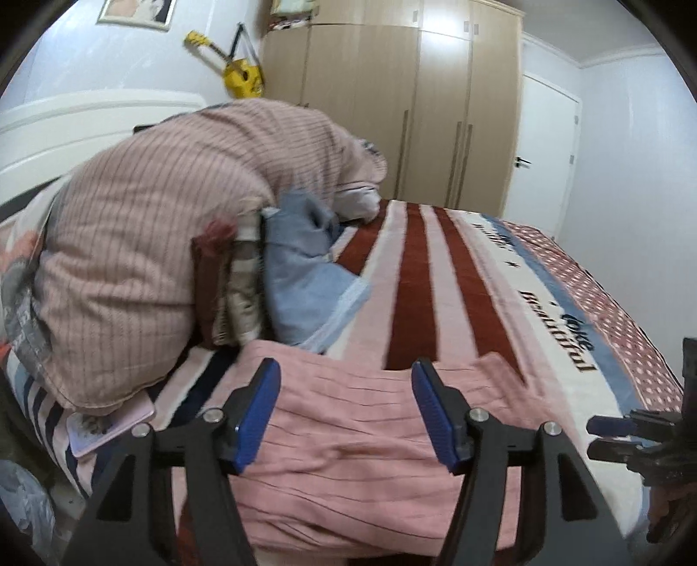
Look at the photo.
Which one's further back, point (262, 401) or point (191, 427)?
Point (262, 401)
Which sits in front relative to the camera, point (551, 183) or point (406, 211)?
Point (406, 211)
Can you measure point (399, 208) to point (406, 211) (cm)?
Around 5.4 cm
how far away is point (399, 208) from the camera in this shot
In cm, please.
Around 115.3 cm
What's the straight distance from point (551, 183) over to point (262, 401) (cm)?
Around 324.2 cm
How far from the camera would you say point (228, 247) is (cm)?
Around 28.2 cm
